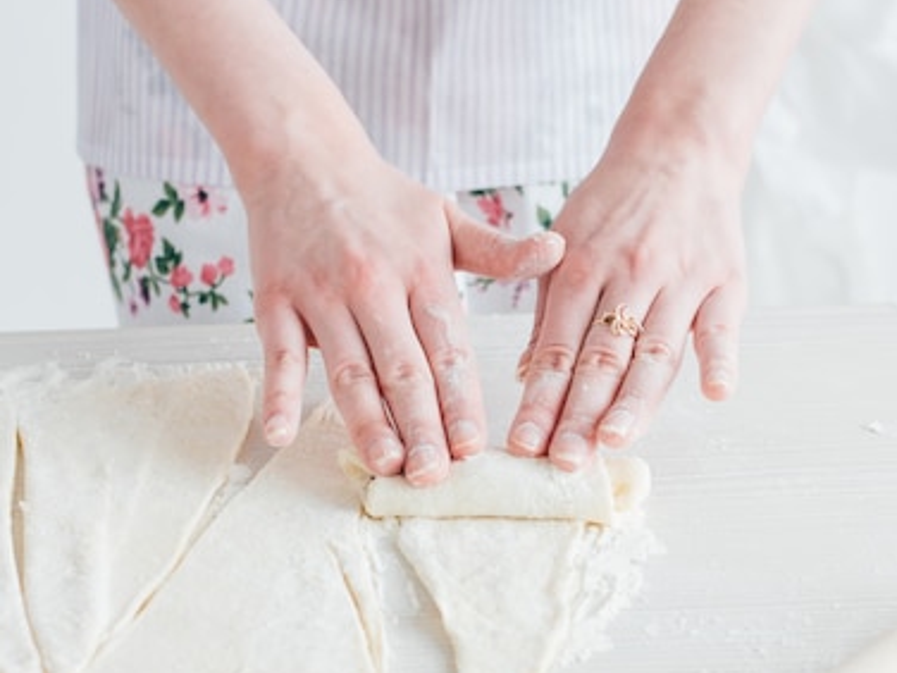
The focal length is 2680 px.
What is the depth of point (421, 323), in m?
1.334
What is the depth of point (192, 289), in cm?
161.3
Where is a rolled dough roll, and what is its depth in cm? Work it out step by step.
Pixel: (511, 490)
Edge pixels: (363, 492), (647, 488)
Size in pixels = √((647 - 363)² + (492 - 488)²) = 284 px
True size ≈ 13.5 cm
Distance = focal length · true size / size in pixels = 2680 · 13.5 / 284 = 127.4 cm
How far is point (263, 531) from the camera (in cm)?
125.0
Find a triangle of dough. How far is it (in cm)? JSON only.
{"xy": [115, 492], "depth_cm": 128.2}
